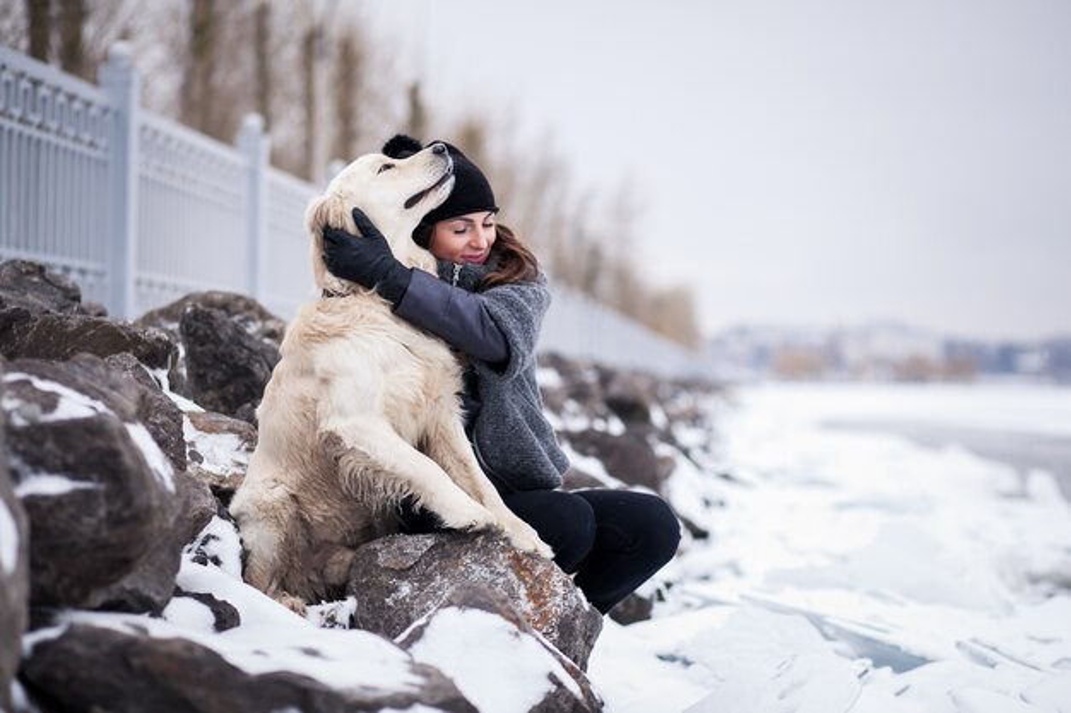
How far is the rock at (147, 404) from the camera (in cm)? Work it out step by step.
Endpoints: (105, 357), (186, 465)
Actual span ≈ 41.7 cm
Span in pixels = √((186 - 105)² + (465 - 357)²) = 135 px
Focal length ≈ 1000 px
Distance from the camera = focal length × actual span / span in pixels = 1000 × 41.7 / 135 = 308.9 cm
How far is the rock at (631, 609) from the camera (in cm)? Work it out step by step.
Endpoints: (609, 615), (653, 604)
Actual span ≈ 21.9 cm
Span in pixels = √((653 - 609)² + (615 - 604)²) = 45 px
Distance from the camera = focal length × actual span / span in pixels = 1000 × 21.9 / 45 = 486.7 cm
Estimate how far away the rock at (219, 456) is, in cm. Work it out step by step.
Endpoints: (223, 414), (223, 503)
Actual span ≈ 35.6 cm
Span in pixels = 503 - 414 = 89 px
Distance from the camera = focal length × actual span / span in pixels = 1000 × 35.6 / 89 = 400.0 cm
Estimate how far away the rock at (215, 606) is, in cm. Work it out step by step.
Endpoints: (177, 586), (230, 629)
Actual span ≈ 18.2 cm
Span in pixels = √((230 - 177)² + (629 - 586)²) = 68 px
Distance from the camera = focal length × actual span / span in pixels = 1000 × 18.2 / 68 = 267.6 cm
